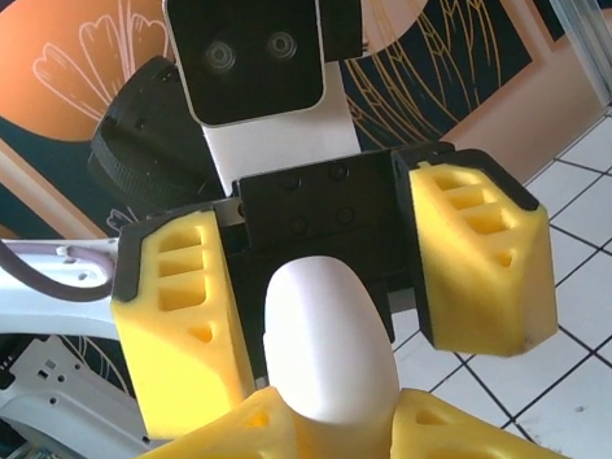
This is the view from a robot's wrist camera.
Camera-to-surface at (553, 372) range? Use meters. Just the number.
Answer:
0.483
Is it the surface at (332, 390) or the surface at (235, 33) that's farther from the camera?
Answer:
surface at (235, 33)
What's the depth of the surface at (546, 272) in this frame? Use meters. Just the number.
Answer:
0.117
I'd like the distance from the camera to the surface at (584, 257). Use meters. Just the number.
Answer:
0.564
